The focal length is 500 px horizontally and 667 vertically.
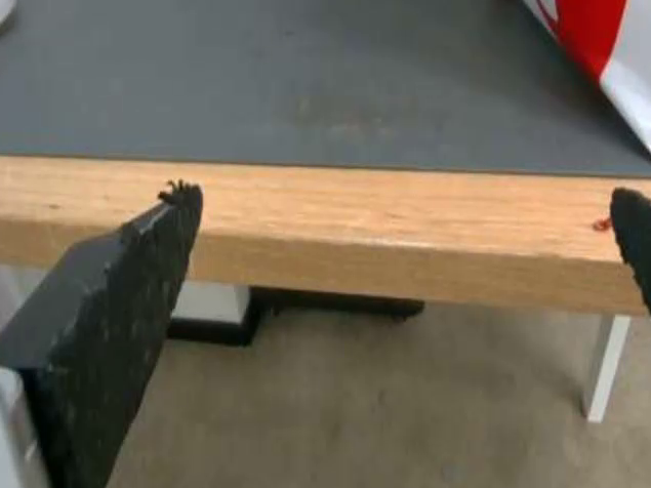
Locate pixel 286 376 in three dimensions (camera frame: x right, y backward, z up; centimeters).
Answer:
(-8.8, -119.8, -22.9)

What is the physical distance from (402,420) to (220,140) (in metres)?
0.888

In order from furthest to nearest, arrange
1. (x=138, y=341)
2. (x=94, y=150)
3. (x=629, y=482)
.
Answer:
(x=629, y=482) > (x=94, y=150) > (x=138, y=341)

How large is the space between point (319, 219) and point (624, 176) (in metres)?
0.156

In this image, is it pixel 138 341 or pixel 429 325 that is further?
pixel 429 325

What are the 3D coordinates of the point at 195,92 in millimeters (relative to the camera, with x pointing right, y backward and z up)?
(-86, -338, 76)

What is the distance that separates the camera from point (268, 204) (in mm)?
252

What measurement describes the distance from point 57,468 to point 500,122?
0.846 ft

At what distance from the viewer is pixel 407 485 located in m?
0.993

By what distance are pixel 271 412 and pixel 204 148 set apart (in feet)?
2.970

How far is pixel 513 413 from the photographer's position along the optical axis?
42.22 inches

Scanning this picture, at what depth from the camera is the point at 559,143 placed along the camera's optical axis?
10.38 inches

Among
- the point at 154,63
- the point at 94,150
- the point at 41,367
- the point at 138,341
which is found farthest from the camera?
the point at 154,63

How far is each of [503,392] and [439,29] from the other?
87.5 centimetres

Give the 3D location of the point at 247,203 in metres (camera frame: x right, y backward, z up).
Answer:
(-0.038, -0.253, 0.016)

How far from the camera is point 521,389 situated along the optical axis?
1.108 metres

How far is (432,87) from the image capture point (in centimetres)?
31.7

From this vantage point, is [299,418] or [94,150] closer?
[94,150]

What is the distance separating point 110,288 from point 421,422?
3.457 ft

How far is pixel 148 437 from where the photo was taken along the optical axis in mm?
1126

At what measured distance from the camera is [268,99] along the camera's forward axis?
32.3 centimetres

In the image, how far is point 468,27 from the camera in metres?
0.381

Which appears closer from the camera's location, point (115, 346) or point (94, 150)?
point (115, 346)
